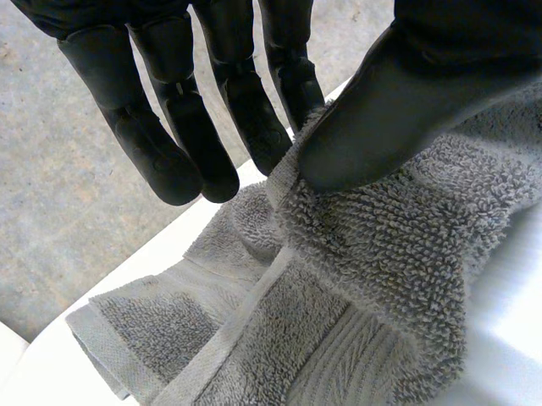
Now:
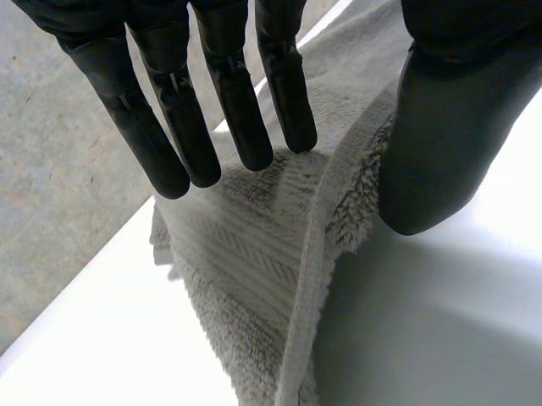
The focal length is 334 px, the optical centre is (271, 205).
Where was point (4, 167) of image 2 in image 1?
[74, 159]
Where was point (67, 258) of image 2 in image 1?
[113, 248]
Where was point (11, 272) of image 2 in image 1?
[65, 254]
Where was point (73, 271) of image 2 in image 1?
[117, 261]
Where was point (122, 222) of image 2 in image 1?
[167, 222]
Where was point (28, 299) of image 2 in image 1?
[75, 280]
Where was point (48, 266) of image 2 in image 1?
[96, 253]
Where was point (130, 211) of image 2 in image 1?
[176, 213]
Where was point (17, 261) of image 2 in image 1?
[71, 244]
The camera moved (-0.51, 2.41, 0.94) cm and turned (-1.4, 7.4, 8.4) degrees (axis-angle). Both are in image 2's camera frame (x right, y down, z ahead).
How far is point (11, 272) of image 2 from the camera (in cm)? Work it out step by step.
Same point in image 1: (65, 254)
Lens distortion: small
Corrected for the turn = (65, 254) rotated by (1.4, -7.4, -8.4) degrees = (11, 285)
Parallax in y = 285 − 272 = 13 px
Pixels from centre = 285 − 205 = 80 px
Depth = (focal length × move down − pixels from centre × move ahead) / parallax = (334 × 2.41 − 80 × 0.94) / 13 = (804.94 − 75.2) / 13 = 729.74 / 13 = 56.1 cm
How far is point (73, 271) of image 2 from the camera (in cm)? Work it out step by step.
Same point in image 1: (117, 261)
Lens distortion: small
Corrected for the turn = (117, 261) rotated by (1.4, -7.4, -8.4) degrees = (72, 283)
Parallax in y = 283 − 271 = 12 px
Pixels from centre = 283 − 205 = 78 px
Depth = (focal length × move down − pixels from centre × move ahead) / parallax = (334 × 2.41 − 78 × 0.94) / 12 = (804.94 − 73.32) / 12 = 731.62 / 12 = 61.0 cm
